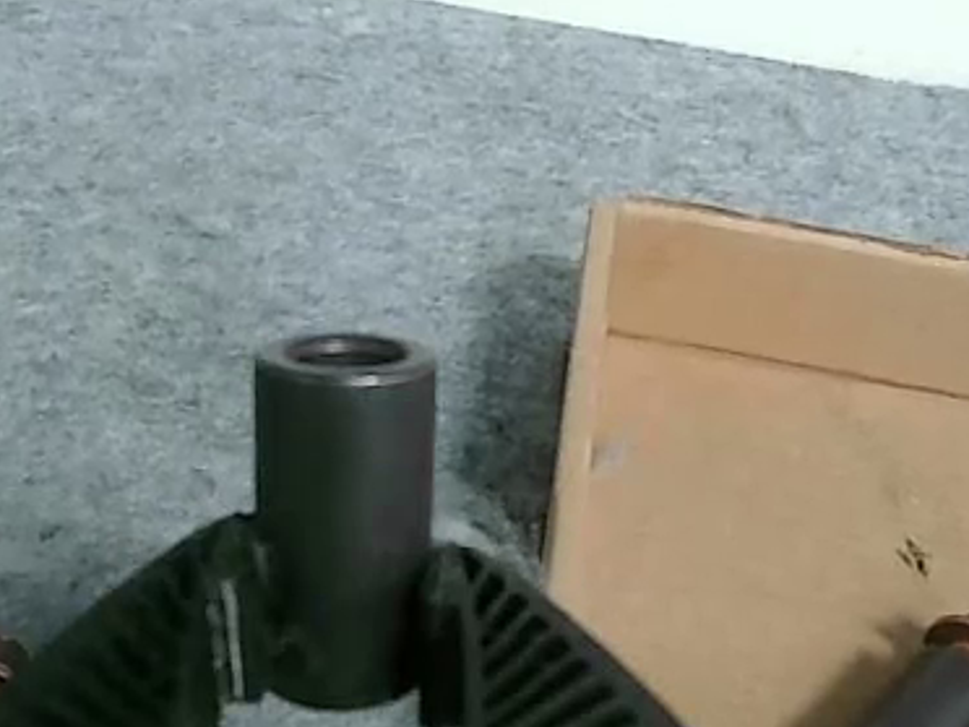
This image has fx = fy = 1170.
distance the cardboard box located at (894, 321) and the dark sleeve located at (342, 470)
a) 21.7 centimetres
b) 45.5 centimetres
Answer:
a
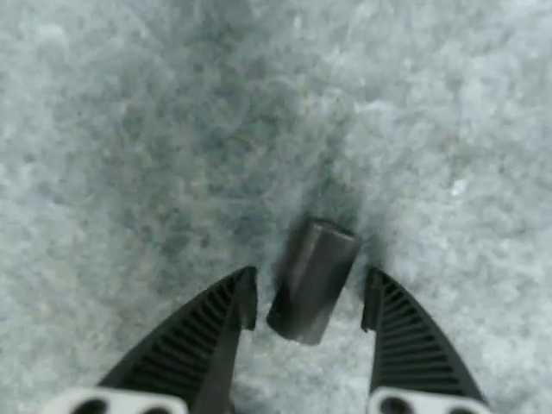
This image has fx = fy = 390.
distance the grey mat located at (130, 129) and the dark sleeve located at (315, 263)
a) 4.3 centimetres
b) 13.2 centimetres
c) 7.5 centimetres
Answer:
c
